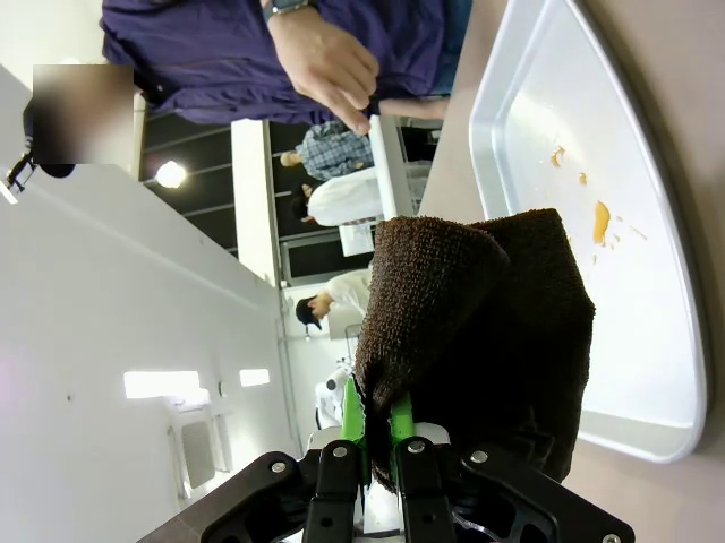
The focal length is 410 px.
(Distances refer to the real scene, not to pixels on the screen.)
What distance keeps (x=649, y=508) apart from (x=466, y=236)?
271 millimetres

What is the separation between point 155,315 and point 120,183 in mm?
1014

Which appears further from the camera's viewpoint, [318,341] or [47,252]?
[318,341]

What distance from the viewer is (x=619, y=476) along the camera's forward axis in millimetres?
265

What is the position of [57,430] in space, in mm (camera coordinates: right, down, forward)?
(-1500, 748, 1539)

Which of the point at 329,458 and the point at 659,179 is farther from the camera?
the point at 659,179

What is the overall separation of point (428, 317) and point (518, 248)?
0.143ft

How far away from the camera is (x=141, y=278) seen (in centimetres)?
271.4

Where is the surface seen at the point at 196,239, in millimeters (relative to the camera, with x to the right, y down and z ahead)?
(-1653, -395, 3895)

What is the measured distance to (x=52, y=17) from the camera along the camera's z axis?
228.9cm

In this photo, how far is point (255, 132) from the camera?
7.699 metres

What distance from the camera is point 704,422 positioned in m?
0.152

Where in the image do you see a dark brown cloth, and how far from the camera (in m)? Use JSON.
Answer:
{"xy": [483, 322], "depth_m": 0.139}

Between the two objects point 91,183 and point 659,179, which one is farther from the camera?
point 91,183

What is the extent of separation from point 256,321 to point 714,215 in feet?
18.244

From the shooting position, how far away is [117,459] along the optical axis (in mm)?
1969

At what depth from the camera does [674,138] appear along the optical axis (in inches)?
6.76

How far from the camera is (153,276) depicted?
2922 millimetres
